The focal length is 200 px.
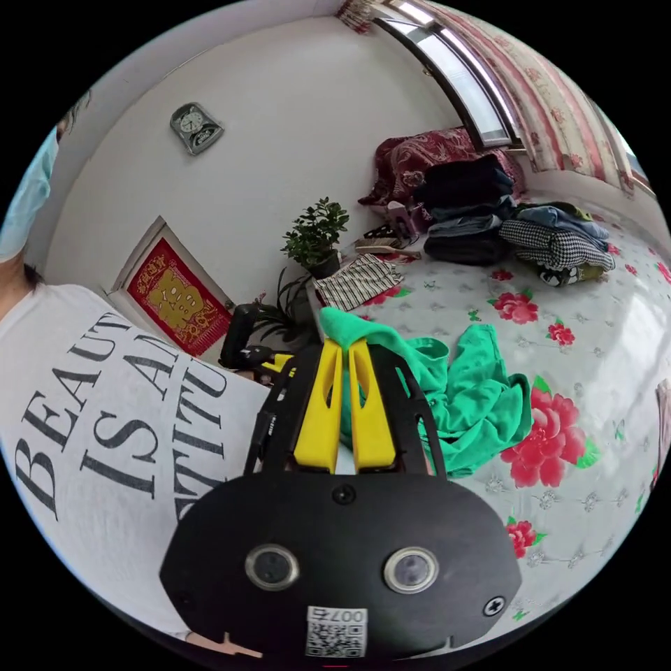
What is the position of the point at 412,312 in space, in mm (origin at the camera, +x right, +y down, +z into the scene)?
(258, -97, 627)

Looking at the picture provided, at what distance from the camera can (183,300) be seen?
1.456 m

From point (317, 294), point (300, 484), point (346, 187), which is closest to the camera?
point (300, 484)

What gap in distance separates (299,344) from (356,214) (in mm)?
1049

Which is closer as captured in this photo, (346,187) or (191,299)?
(346,187)

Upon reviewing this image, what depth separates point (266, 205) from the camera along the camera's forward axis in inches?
44.41

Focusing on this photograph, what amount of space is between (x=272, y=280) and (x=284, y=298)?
179 mm

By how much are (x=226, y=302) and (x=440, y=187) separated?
68.31 inches

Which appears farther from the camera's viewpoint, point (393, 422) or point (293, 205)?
point (293, 205)

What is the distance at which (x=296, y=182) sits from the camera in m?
1.080

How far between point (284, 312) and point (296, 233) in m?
0.613

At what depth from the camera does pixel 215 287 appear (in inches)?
58.04

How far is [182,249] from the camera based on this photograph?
122.8 cm

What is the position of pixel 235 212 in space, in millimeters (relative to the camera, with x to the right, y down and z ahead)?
(-711, -910, 1105)

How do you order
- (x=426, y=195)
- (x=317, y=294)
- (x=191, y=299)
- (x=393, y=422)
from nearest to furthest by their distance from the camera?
(x=393, y=422) < (x=426, y=195) < (x=317, y=294) < (x=191, y=299)

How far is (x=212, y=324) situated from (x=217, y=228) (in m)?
0.902

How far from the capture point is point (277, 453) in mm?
60

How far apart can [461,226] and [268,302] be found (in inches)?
52.28

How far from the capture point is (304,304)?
1.293 m

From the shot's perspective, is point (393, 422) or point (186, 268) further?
point (186, 268)

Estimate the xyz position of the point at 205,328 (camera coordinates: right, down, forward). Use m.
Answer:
(-1.269, -0.125, 1.661)

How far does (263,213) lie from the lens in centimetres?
115.4

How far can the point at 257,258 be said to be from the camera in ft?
4.305
